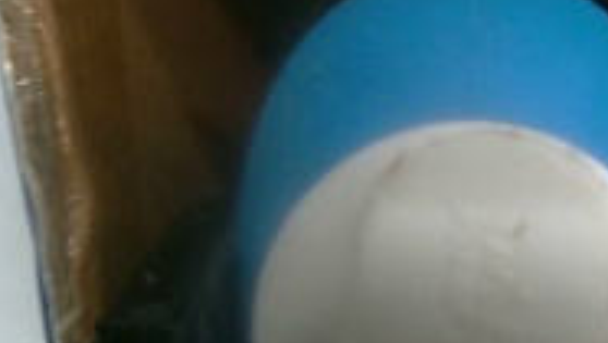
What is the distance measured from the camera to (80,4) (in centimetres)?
10.1

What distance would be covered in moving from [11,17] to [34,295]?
0.678 feet

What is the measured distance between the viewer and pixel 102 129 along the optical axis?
0.343 feet

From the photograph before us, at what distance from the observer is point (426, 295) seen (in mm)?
66

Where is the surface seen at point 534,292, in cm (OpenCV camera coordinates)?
(2.2, 1.1, 6.5)

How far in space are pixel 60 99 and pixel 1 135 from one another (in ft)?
0.638

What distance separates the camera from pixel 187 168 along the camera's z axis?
0.444 feet

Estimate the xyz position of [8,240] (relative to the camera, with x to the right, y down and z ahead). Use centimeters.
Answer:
(-11.0, 2.6, 27.5)

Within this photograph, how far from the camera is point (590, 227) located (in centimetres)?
6.5

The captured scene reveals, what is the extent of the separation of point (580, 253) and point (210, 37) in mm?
112

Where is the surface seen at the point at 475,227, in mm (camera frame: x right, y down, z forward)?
(16, 5, 66)

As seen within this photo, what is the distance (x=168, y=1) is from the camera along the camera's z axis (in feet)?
0.447

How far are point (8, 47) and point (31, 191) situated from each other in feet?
0.059

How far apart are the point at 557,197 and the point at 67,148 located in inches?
2.43

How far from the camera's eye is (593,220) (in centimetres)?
6.5

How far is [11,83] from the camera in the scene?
0.092 meters

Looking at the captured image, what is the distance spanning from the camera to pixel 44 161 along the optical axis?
0.306 feet
